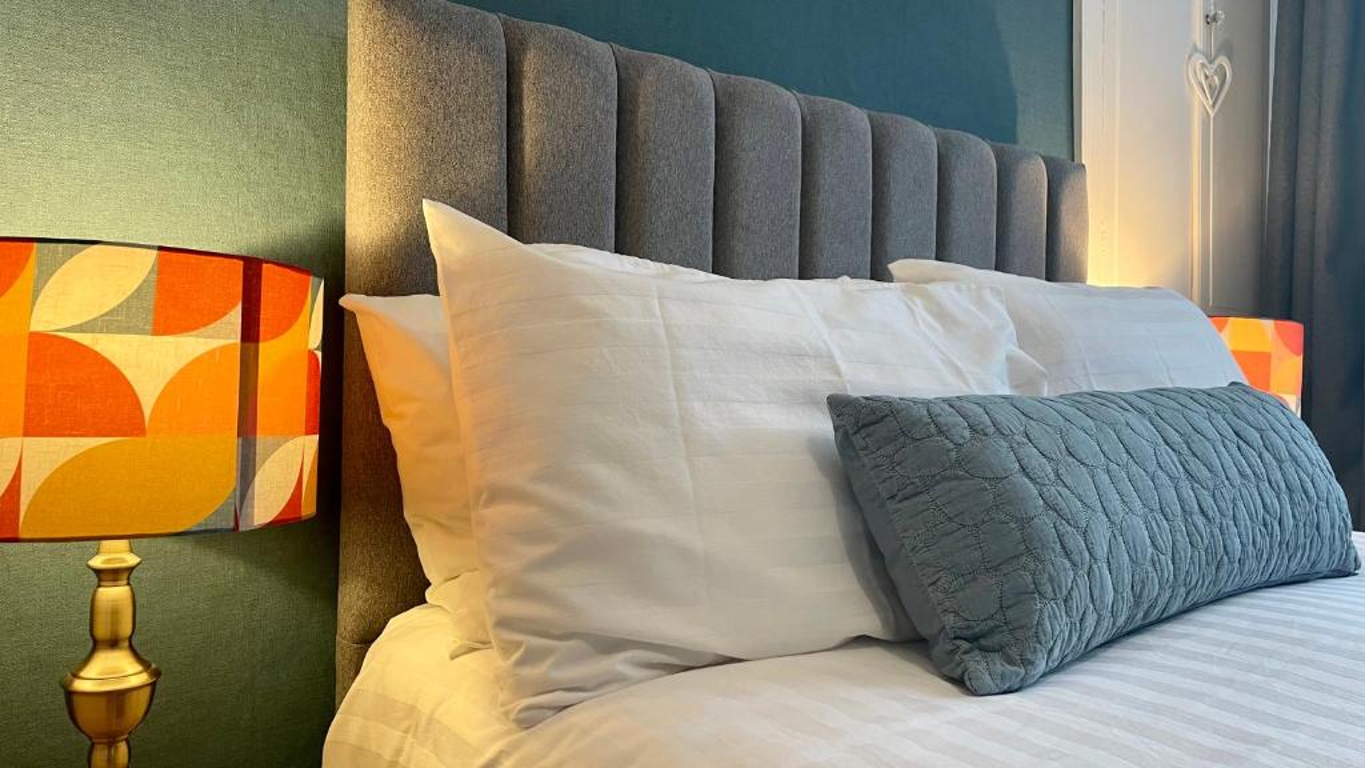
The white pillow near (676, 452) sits 1.3 m from the camera.
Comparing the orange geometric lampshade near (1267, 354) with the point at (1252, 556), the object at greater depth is the orange geometric lampshade near (1267, 354).
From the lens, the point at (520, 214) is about 1.7 m away.
